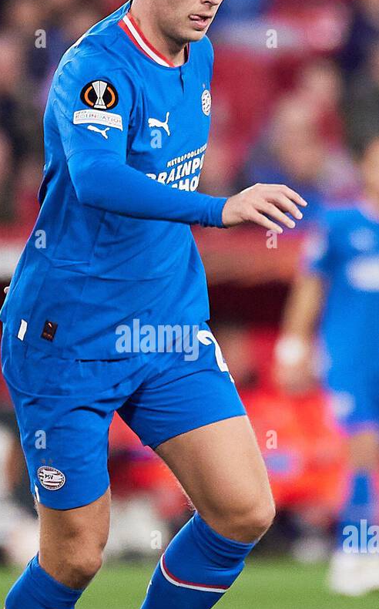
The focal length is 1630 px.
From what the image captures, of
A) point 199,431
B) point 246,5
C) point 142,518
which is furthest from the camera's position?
point 246,5

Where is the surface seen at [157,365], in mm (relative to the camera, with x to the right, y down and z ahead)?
(-81, 153, 4110)

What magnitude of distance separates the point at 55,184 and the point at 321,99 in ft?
33.2

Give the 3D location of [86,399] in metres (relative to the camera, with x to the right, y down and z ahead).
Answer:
(-0.26, 0.24, 4.04)

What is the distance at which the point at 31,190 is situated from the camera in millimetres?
12631

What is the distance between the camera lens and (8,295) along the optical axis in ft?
14.1

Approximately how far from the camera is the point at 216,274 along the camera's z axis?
12.3 metres

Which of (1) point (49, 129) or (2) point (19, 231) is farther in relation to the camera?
(2) point (19, 231)

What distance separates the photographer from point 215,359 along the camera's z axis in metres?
4.23

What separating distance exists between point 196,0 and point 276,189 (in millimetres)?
619

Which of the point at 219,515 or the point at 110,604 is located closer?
the point at 219,515

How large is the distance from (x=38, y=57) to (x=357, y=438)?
18.2 feet

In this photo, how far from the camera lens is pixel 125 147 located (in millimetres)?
3944

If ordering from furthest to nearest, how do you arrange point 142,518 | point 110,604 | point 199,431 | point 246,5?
point 246,5 → point 142,518 → point 110,604 → point 199,431

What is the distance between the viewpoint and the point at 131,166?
4.04 meters

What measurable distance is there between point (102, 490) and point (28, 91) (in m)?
9.39

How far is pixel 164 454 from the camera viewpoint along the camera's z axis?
4.16 metres

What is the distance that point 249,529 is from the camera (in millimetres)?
4088

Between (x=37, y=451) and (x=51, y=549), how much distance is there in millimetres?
247

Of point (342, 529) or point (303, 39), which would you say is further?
point (303, 39)

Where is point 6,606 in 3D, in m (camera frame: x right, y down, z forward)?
(-0.47, 0.78, 4.15)

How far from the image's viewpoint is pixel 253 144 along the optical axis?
13.5 meters

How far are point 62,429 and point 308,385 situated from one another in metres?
7.80
